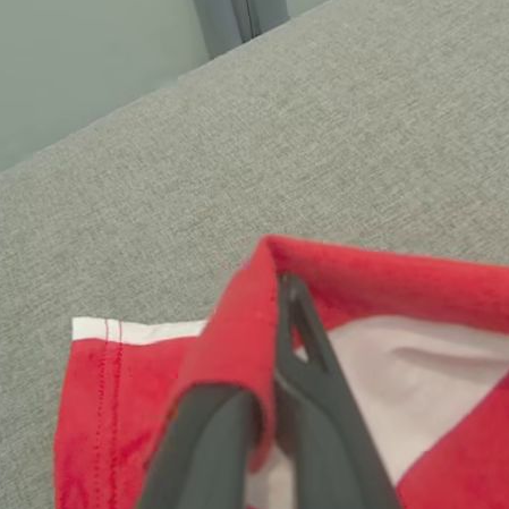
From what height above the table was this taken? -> 18.3 centimeters
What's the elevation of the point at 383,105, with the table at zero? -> 0.0 centimeters
